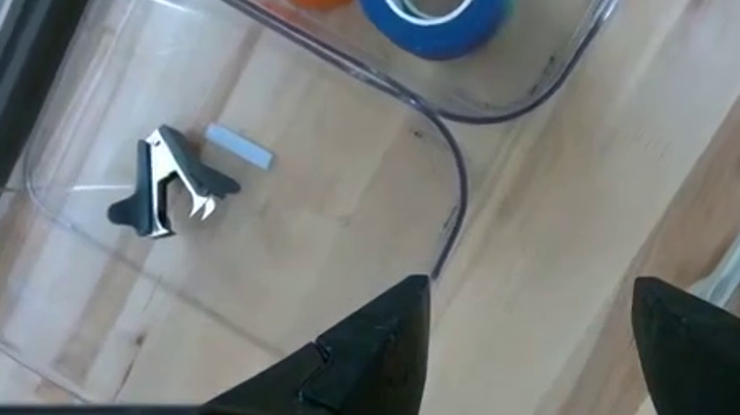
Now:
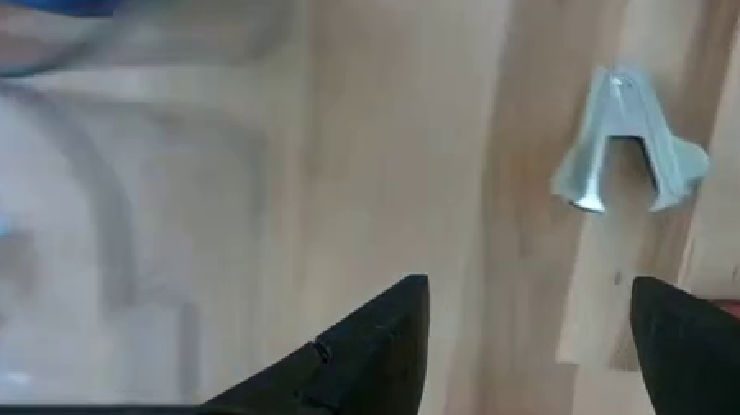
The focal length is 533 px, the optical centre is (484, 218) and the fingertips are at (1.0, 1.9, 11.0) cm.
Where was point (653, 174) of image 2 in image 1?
out of view
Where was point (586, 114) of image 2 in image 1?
[727, 257]
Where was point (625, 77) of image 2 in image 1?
out of view
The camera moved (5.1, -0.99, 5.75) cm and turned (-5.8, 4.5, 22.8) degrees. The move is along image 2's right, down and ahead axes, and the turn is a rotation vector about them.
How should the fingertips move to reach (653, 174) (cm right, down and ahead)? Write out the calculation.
Match in image 1: out of view, so can't triangulate
Estimated depth ≈ 19.5 cm
Right of the camera = (x − centre x) × depth ÷ focal length = (653 − 484) × 19.5 ÷ 533 = 6.2 cm
Down from the camera = (y − centre y) × depth ÷ focal length = (174 − 218) × 19.5 ÷ 533 = -1.6 cm
Offset = (right, down, depth) − fingertips = (6.2, -1.6, 19.5) − (1.0, 1.9, 11.0) = (5.2, -3.5, 8.5) cm
Between the fingers? no
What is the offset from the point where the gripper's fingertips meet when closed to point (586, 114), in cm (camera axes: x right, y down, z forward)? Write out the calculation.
Match in image 1: (727, 257)
Lens distortion: small
With the camera's turn undone = (727, 257) rotated by (5.8, -4.5, -22.8) degrees = (666, 117)
Parallax in x = 666 − 586 = 80 px
Pixels from centre = 666 − 484 = 182 px
Depth = (focal length × move right − pixels from centre × move ahead) ÷ parallax = (533 × 5.1 − 182 × 5.75) ÷ 80 = (2718.3 − 1046.5) ÷ 80 = 1671.8 ÷ 80 = 20.9 cm
Right of the camera = (x − centre x) × depth ÷ focal length = (586 − 484) × 20.9 ÷ 533 = 4.0 cm
Down from the camera = (y − centre y) × depth ÷ focal length = (114 − 218) × 20.9 ÷ 533 = -4.1 cm
Offset = (right, down, depth) − fingertips = (4.0, -4.1, 20.9) − (1.0, 1.9, 11.0) = (3.0, -6.0, 9.9) cm
Between the fingers? no
